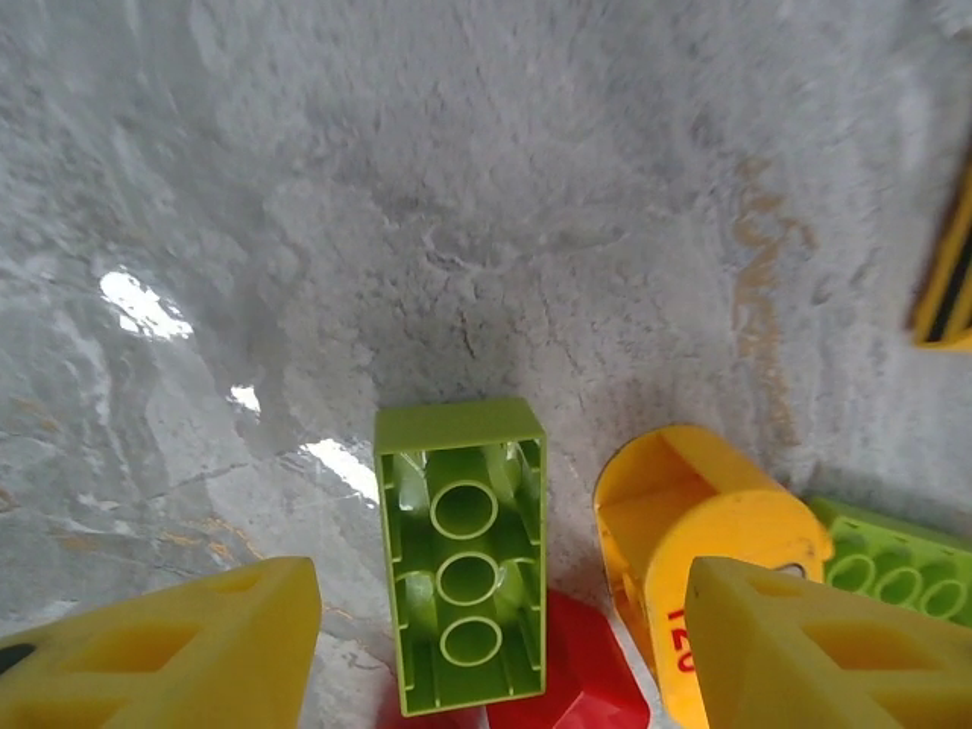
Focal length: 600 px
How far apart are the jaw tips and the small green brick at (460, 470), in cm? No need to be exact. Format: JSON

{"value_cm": 3}

